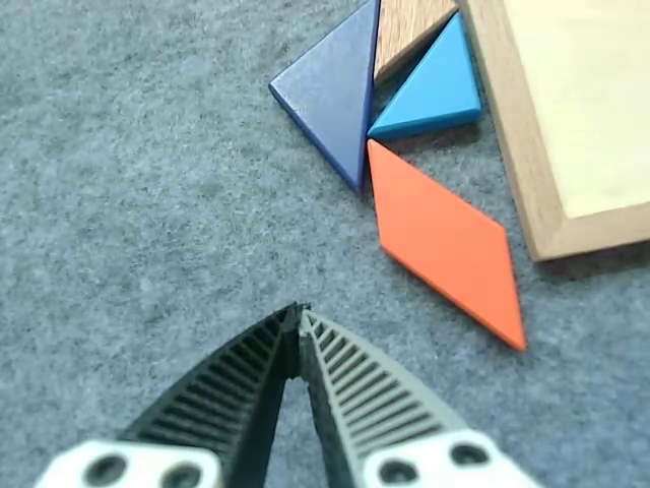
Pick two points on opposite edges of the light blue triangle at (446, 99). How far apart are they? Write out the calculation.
Real size ~ 2.5 cm
Edge pixels: (411, 73), (476, 121)
Size in the image = sqrt((476 - 411)**2 + (121 - 73)**2) = 81 px
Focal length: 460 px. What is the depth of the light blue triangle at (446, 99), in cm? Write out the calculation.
Distance from the camera = focal length * real size / size in the image = 460 * 2.5 / 81 = 14.2 cm
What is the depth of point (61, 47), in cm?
18.4
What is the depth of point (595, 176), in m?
0.133
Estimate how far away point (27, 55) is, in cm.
18.7
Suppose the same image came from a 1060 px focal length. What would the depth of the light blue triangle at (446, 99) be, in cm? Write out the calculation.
Distance from the camera = focal length * real size / size in the image = 1060 * 2.5 / 81 = 32.7 cm
